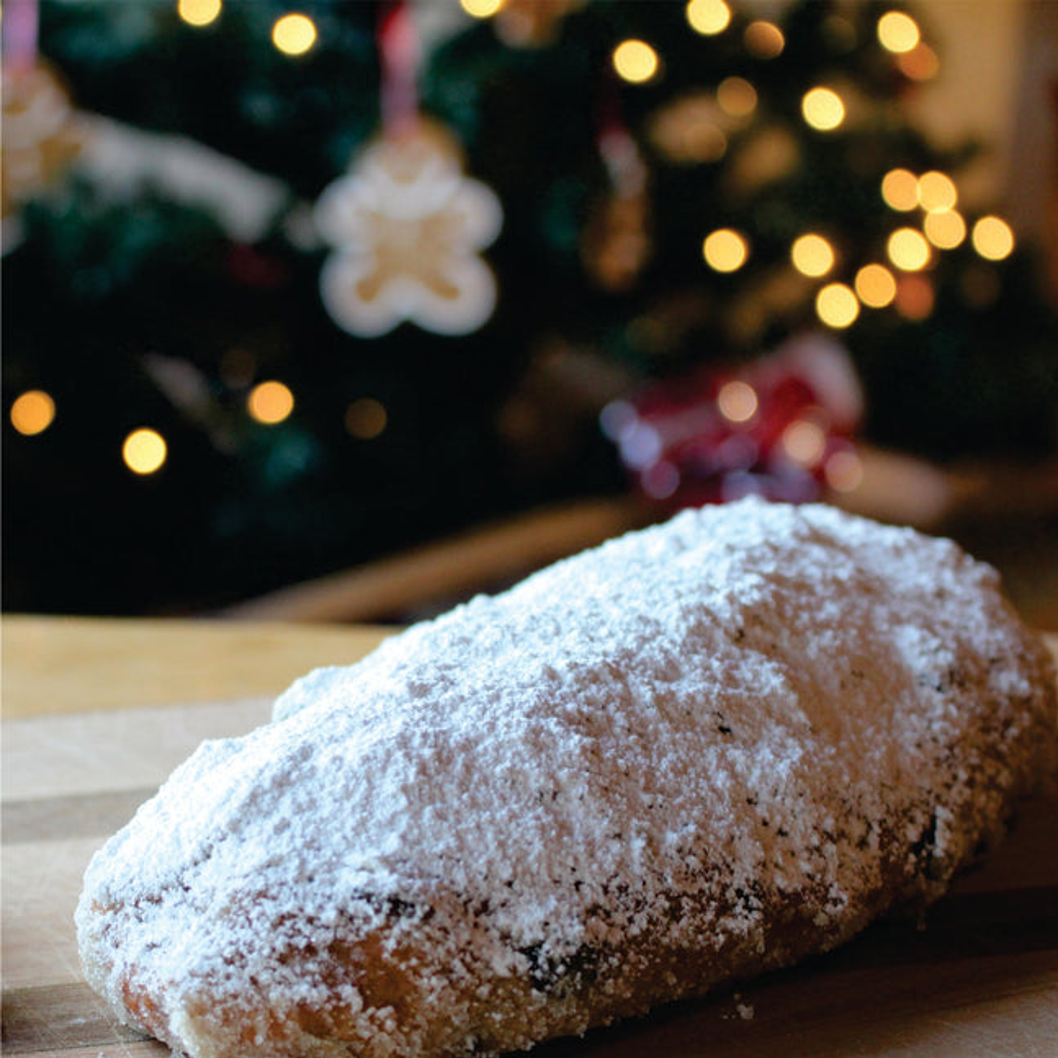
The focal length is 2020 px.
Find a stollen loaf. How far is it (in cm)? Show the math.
Position in the image: (582, 795)
Endpoints: (84, 967), (1040, 640)
Size in pixels = sqrt((1040 - 84)**2 + (967 - 640)**2) = 1010 px
Physical size ~ 23.0 cm
Distance = focal length * physical size / size in pixels = 2020 * 23.0 / 1010 = 46.0 cm
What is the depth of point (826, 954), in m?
0.48
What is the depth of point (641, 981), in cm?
45.1
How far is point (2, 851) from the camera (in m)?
0.51
